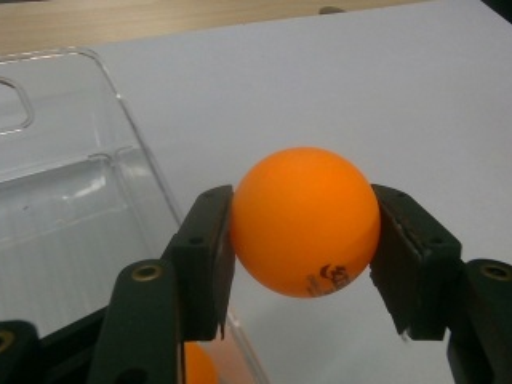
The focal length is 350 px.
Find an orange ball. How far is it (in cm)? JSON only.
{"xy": [306, 212], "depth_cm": 6.9}
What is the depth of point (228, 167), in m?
0.240
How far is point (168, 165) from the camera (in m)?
0.229
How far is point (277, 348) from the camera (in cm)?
18.3
